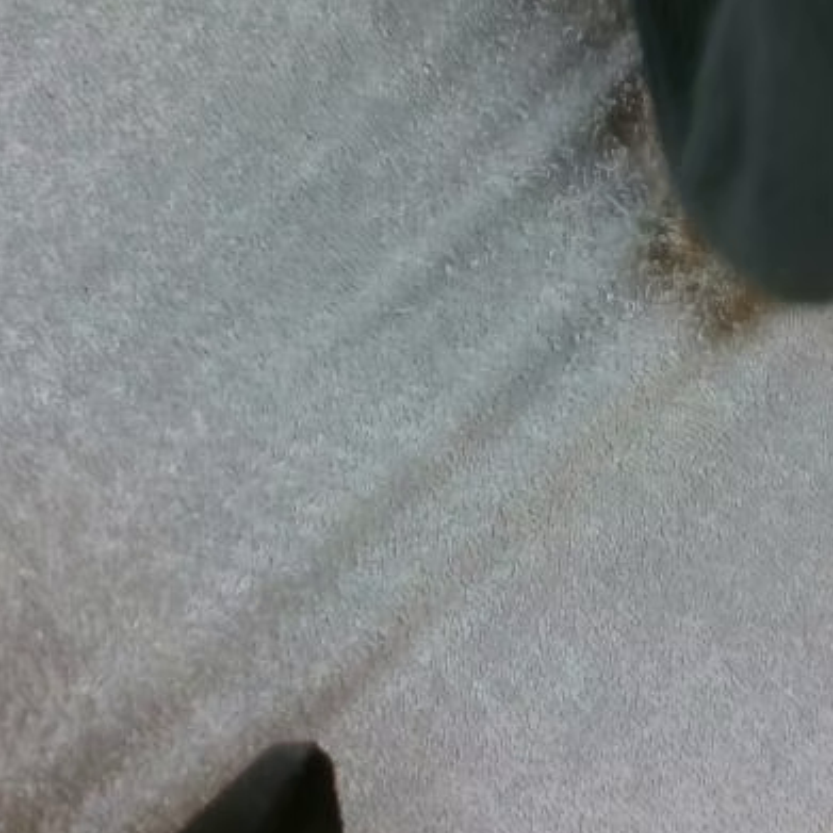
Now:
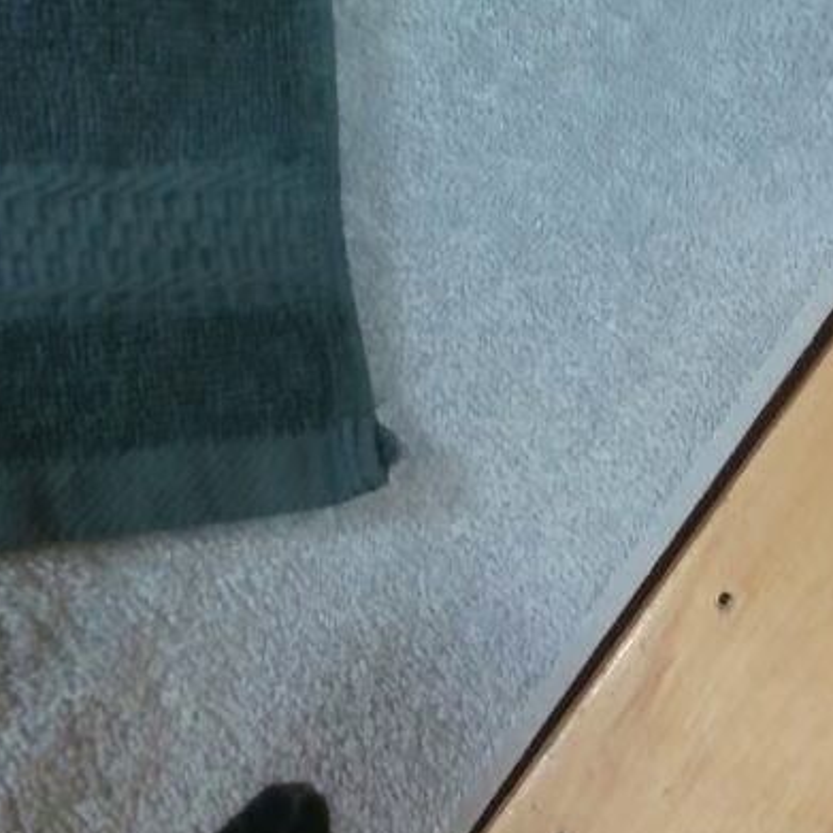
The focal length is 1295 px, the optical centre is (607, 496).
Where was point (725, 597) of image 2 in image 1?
out of view
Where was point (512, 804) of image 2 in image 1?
out of view
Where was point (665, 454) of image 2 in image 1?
[828, 796]
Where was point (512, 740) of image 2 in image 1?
out of view
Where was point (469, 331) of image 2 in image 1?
[688, 692]
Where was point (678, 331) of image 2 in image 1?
out of view
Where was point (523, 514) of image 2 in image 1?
out of view
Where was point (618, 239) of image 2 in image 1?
[798, 629]
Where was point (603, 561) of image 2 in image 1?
out of view
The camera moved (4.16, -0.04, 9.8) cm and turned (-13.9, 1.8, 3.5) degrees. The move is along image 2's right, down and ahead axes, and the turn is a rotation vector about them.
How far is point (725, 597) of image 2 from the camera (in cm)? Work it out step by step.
In image 1: out of view, so can't triangulate
Estimated depth: about 31.1 cm
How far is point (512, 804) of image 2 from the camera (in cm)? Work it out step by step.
In image 1: out of view, so can't triangulate
Estimated depth: about 29.4 cm
